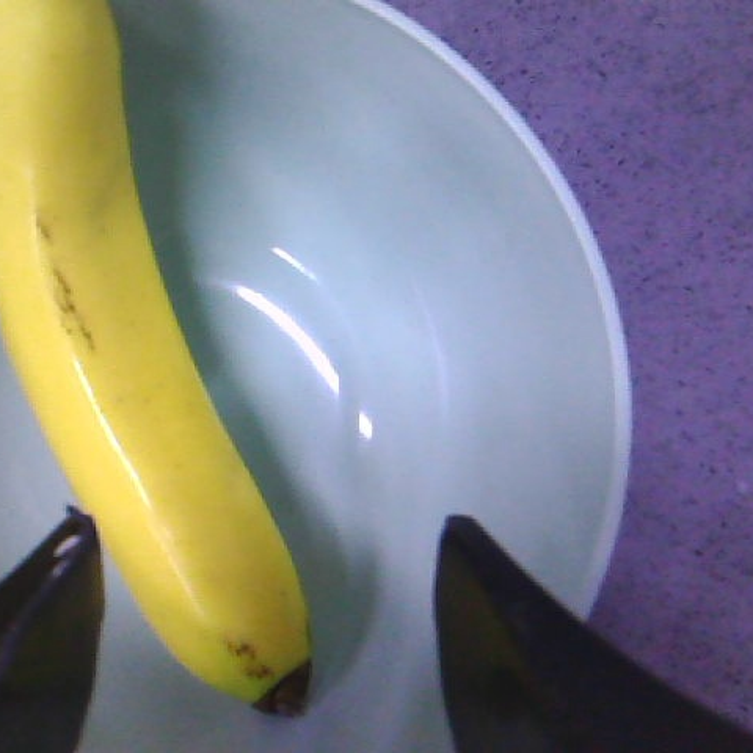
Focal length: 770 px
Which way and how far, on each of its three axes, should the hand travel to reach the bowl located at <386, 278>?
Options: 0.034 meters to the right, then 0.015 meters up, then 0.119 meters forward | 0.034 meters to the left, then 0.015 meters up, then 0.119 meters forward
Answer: 0.034 meters to the right, then 0.015 meters up, then 0.119 meters forward
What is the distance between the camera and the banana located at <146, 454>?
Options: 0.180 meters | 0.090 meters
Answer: 0.180 meters
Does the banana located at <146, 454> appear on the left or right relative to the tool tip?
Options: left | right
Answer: left
